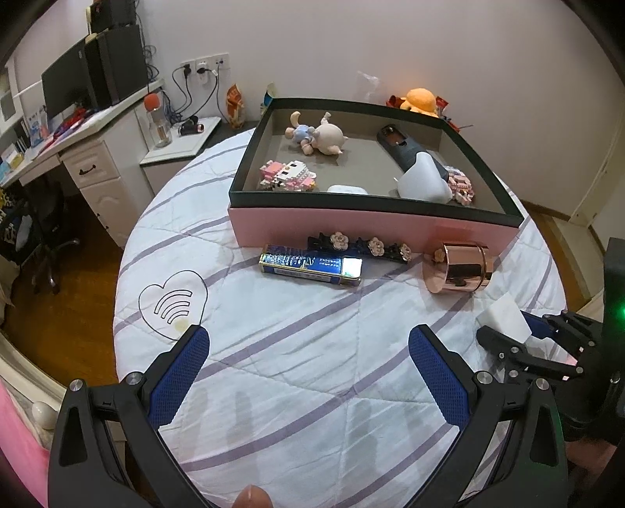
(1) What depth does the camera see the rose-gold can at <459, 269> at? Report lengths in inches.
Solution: 6.3
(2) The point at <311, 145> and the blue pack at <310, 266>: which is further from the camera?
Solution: point at <311, 145>
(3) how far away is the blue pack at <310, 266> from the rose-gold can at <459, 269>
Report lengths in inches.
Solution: 4.6
